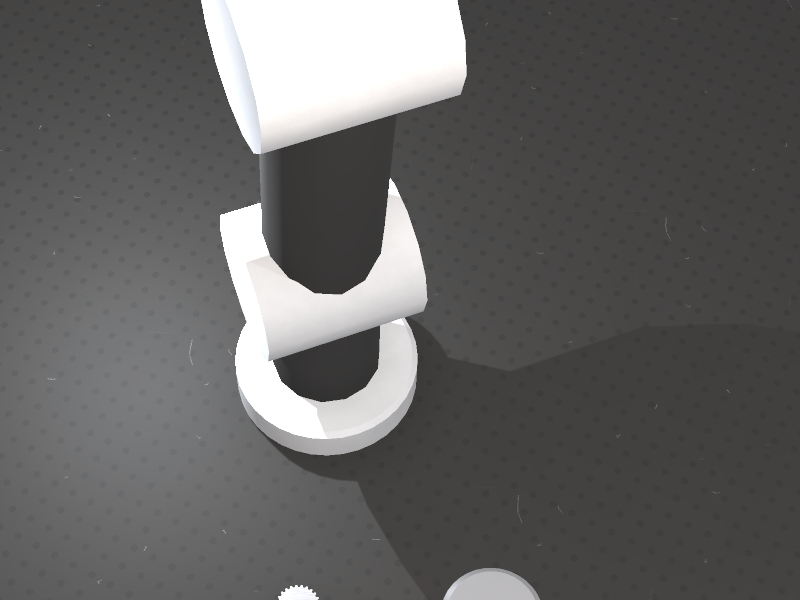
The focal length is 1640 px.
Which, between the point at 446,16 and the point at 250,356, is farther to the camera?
the point at 250,356

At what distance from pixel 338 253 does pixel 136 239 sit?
349 mm

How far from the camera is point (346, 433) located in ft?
3.94

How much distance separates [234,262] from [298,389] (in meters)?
0.13

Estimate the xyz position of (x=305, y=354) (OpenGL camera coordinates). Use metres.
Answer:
(-0.067, -0.038, -1.157)

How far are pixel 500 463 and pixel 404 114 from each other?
1.102 ft

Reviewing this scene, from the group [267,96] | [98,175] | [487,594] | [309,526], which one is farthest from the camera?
[98,175]

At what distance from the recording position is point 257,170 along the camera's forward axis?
1.36 meters

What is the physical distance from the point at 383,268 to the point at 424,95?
0.777ft

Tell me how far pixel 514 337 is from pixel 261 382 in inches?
8.10

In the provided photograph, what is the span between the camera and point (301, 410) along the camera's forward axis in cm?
120.8

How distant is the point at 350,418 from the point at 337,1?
45.1 cm

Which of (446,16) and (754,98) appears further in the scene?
(754,98)

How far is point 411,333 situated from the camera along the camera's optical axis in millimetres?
1248

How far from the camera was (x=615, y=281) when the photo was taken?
131.3cm

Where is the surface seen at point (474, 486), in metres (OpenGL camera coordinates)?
(0.055, -0.138, -1.217)

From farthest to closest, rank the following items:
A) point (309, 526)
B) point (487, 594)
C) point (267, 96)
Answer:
point (309, 526), point (487, 594), point (267, 96)

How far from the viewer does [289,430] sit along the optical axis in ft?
3.95

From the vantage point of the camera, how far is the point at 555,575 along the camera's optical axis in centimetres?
118.1

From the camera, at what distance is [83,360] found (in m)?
1.27

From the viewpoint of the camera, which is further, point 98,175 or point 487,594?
point 98,175

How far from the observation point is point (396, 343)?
1.24 meters

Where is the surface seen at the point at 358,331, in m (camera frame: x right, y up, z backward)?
(-0.028, -0.022, -1.122)
